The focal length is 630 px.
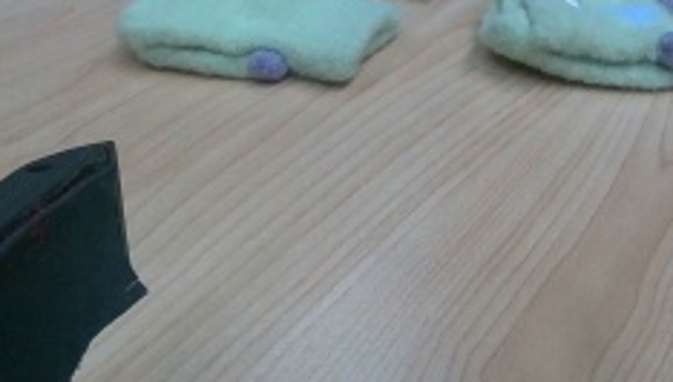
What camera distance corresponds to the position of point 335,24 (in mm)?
259

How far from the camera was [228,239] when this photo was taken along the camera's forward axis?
0.19 m

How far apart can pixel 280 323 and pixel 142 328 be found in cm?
3.5

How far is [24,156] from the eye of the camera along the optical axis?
0.23m

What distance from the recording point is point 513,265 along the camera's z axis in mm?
175

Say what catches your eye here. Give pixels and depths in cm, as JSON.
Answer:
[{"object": "gloves", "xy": [251, 24], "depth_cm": 26.1}]

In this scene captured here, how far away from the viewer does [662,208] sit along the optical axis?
0.623 feet

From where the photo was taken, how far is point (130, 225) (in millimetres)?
195

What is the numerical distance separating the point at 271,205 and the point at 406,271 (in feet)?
0.16

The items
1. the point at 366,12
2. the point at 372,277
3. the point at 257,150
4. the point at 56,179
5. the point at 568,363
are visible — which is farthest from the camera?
the point at 366,12

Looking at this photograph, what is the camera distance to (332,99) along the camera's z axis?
24.7cm

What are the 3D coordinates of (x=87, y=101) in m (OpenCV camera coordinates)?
(-0.099, -0.036, 0.253)

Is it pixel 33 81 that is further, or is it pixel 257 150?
pixel 33 81

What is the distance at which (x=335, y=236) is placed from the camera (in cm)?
18.7

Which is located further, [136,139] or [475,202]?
[136,139]

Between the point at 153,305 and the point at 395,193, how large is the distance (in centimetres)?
8.0

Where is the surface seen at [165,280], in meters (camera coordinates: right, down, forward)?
(-0.047, 0.024, 0.177)

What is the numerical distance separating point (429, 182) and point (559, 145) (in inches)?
2.04
